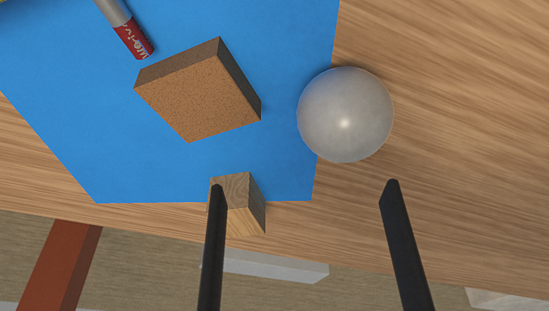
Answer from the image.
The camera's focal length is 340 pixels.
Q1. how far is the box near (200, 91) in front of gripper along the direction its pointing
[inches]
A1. Still 4.3 in.

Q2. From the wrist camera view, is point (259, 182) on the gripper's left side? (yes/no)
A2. Yes.

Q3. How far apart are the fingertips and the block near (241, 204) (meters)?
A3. 0.201 m in a straight line.

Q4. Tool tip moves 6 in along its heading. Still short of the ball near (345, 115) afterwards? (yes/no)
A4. No.

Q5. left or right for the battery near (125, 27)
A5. Easy: left.

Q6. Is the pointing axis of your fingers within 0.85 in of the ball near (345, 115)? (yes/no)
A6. No.

